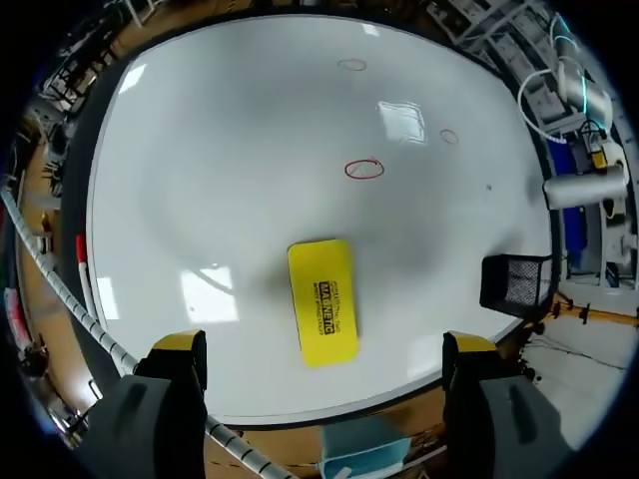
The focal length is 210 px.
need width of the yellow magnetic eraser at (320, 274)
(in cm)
4.9 cm.
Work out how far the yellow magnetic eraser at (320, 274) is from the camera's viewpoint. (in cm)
16.3 cm.
